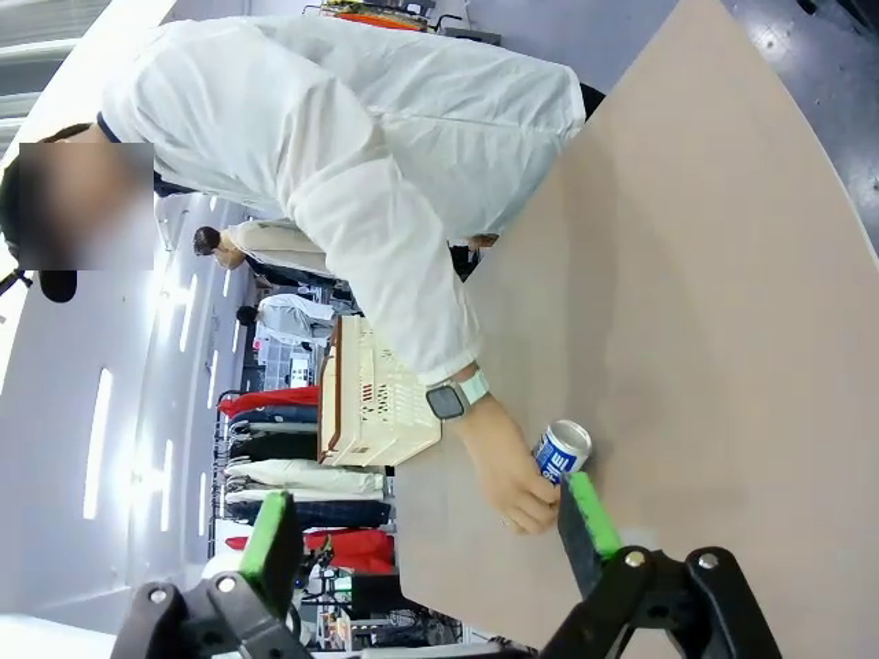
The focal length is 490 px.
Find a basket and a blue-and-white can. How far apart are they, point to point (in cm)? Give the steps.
Basket: at (379, 422), depth: about 91.2 cm
Blue-and-white can: at (563, 449), depth: about 47.0 cm
Difference in the image plane: about 23.9 cm
Depth difference = 91.2 - 47.0 = 44.2 cm
Total distance = sqrt(difference in the image plane^2 + depth difference^2) = sqrt(23.9^2 + 44.2^2) = 50.2 cm
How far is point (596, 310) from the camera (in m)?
0.506
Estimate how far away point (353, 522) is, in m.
2.152
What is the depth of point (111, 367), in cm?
339.8
